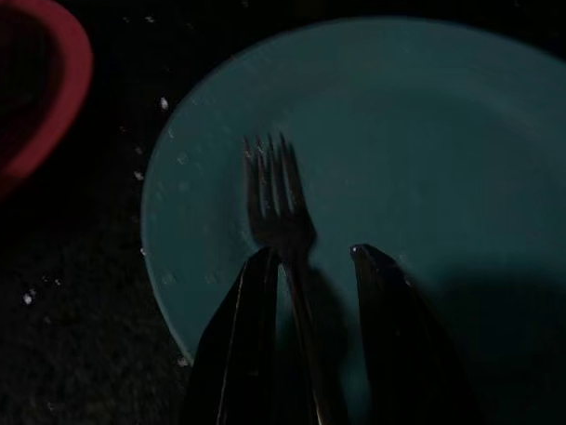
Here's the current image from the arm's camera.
Now find how far the fork at (275, 204) is from the spot at pixel (355, 292). -> 4.5 centimetres
Now find how far the spot at pixel (382, 240) is from the spot at pixel (365, 352). -> 6.6 centimetres
Now find how far the spot at pixel (464, 110) is from the spot at pixel (436, 255). -> 7.9 centimetres
Now find how far the spot at pixel (443, 149) is from the spot at pixel (347, 245). -> 7.0 centimetres
how much further back is the spot at pixel (443, 149) compared to the spot at pixel (382, 240) -> 2.3 centimetres
Let me know the depth of the fork at (275, 204). -> 14.3 centimetres
What's the distance from my viewpoint to the spot at pixel (355, 292)? -> 12.2 centimetres
